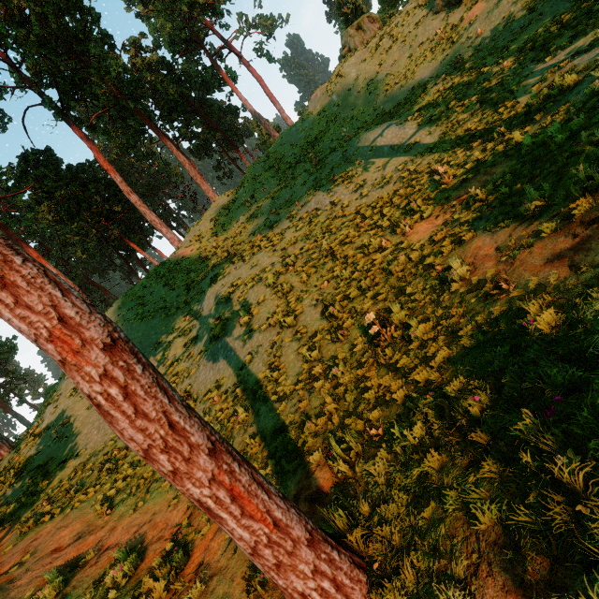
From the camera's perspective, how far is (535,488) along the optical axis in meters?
2.52

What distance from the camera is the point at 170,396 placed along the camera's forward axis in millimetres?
3037

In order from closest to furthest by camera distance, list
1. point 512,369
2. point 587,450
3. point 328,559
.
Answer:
point 587,450 < point 328,559 < point 512,369

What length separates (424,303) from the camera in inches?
250

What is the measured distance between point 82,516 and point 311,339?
848cm

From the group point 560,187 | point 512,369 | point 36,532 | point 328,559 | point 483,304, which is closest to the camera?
point 328,559

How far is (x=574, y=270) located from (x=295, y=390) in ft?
18.6

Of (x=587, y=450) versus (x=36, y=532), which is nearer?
(x=587, y=450)

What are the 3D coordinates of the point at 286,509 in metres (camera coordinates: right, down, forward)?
(-0.13, 2.23, 3.18)

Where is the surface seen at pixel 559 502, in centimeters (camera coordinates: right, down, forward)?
(205, 160, 236)

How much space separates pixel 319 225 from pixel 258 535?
475 inches

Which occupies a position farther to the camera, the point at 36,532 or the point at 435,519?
the point at 36,532

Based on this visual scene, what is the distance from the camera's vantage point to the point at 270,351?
9211mm

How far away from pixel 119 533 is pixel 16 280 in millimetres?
7787

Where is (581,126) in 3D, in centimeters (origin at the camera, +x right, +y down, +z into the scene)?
(605, -370, 643)

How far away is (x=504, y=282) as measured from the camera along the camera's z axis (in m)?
4.73

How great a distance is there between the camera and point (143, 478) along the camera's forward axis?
29.7ft

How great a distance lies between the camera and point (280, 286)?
37.4 feet

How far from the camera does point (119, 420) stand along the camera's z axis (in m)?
2.75

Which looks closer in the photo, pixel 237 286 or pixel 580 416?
pixel 580 416

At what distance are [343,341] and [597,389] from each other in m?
5.19

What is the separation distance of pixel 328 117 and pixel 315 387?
88.1 ft

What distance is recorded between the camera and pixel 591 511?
7.07 feet
